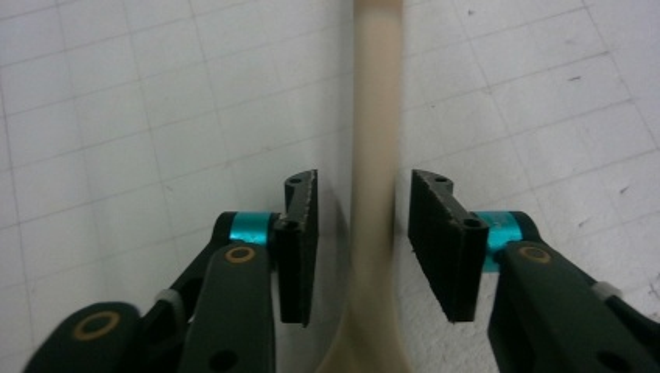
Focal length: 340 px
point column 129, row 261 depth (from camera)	10.9 cm
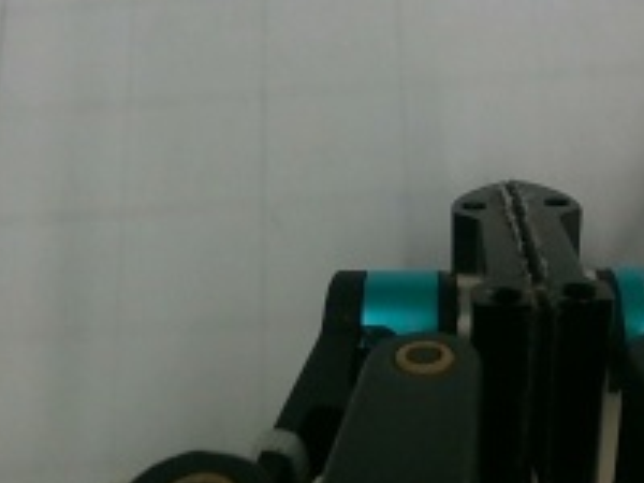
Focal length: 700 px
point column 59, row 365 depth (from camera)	12.0 cm
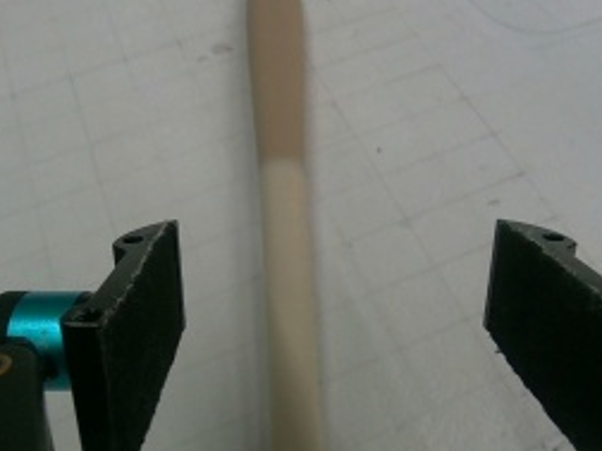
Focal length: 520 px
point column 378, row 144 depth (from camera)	19.6 cm
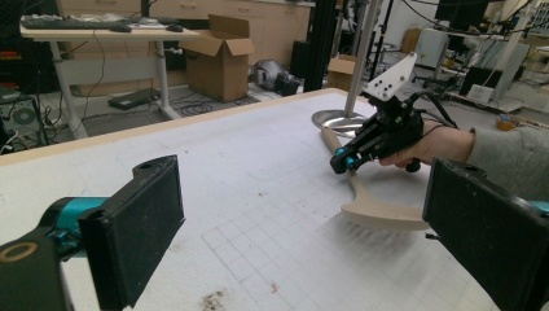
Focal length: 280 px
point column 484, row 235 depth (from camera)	7.1 cm
